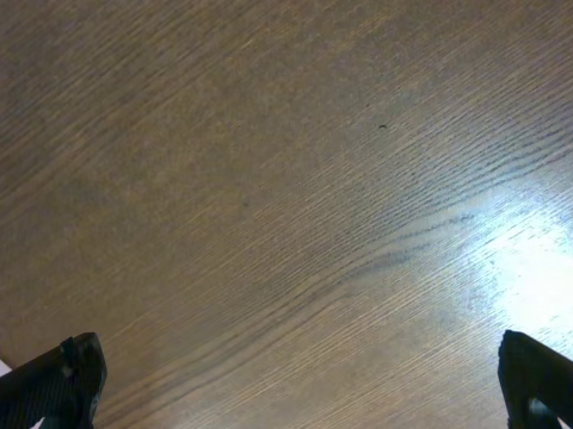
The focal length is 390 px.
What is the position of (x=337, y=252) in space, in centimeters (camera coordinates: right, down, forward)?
(3.4, 2.5, 25.6)

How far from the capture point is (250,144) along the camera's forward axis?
23.8 cm

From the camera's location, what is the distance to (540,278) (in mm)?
264

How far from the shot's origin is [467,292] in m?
0.265

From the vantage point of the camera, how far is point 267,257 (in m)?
0.256

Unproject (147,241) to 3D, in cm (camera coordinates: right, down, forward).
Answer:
(-9.0, 1.7, 25.1)

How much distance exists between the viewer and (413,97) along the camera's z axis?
233mm

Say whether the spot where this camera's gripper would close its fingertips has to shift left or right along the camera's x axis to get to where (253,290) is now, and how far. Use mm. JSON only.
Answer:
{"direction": "left", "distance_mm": 23}

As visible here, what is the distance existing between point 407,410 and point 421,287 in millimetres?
100

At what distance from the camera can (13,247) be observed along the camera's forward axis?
0.819 feet

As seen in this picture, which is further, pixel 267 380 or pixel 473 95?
pixel 267 380

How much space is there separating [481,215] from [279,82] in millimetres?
156

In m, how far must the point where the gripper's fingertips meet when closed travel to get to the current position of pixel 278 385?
0.205

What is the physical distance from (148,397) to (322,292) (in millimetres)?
148

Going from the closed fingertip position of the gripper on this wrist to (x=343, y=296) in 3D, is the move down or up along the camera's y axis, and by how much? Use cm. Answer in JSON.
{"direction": "down", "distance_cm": 2.1}

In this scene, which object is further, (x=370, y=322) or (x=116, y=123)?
(x=370, y=322)

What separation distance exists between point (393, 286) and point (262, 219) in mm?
100

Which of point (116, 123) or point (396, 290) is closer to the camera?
point (116, 123)

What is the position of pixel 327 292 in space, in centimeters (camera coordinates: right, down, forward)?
(2.8, 5.3, 26.3)

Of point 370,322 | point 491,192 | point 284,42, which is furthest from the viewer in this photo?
point 370,322

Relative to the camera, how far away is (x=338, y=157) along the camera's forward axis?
0.791ft

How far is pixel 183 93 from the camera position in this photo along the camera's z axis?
0.753 ft

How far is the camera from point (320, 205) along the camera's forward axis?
0.248m

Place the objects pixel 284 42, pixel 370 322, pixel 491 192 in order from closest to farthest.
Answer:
pixel 284 42 → pixel 491 192 → pixel 370 322

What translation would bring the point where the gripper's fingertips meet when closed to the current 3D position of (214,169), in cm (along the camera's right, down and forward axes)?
(-4.6, -6.2, 14.6)

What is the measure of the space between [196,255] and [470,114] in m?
0.195

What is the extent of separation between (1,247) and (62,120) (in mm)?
93
